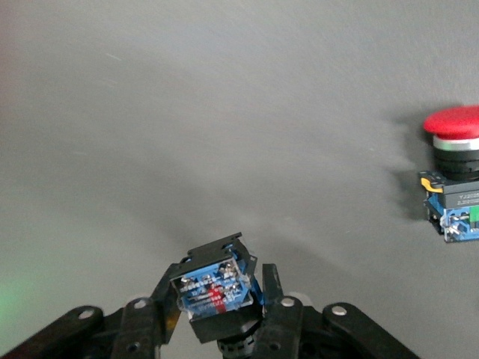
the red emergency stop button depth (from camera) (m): 0.16
